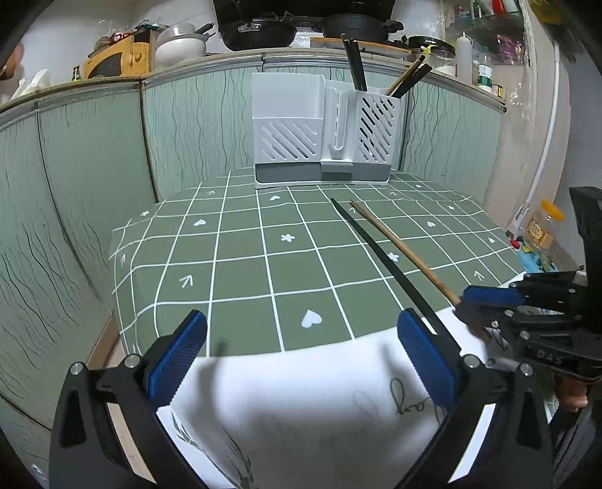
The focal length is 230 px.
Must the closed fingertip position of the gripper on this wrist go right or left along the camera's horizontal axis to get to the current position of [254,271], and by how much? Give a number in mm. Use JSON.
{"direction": "left", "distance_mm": 39}

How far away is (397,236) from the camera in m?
0.247

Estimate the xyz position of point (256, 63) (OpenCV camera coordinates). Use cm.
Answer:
(-13.1, -55.8, 51.8)

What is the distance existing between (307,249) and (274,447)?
0.172 metres

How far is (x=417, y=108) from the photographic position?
56.3 centimetres

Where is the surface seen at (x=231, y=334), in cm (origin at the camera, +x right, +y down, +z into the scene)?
(-4.6, 5.7, 14.3)

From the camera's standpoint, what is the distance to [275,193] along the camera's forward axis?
330 mm

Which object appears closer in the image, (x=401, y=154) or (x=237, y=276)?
(x=237, y=276)

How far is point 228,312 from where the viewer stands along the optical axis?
0.521ft

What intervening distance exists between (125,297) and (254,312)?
0.474 ft

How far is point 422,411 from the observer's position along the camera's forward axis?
0.096 meters

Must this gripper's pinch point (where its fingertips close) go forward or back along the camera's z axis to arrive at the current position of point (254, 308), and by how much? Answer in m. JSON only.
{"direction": "forward", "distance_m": 0.034}

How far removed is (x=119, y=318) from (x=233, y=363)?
145mm

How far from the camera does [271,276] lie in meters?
0.193

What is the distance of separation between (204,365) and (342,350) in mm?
89

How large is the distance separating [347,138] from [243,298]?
0.294 m

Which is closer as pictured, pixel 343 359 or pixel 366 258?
pixel 343 359

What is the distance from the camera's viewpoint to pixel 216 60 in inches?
19.78

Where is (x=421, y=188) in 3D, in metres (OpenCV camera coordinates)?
(0.240, -0.120, 0.404)

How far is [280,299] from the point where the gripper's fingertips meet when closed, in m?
0.045

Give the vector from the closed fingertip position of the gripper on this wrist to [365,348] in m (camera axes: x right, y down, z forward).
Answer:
(0.043, 0.031, 0.008)

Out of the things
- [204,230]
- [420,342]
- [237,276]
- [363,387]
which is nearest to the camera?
[420,342]

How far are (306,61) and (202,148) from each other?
438mm

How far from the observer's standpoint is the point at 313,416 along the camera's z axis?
0.100 meters

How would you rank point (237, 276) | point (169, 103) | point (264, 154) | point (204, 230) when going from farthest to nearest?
point (169, 103) > point (264, 154) > point (204, 230) > point (237, 276)

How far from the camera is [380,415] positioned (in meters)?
0.098

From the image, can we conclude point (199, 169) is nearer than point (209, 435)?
No
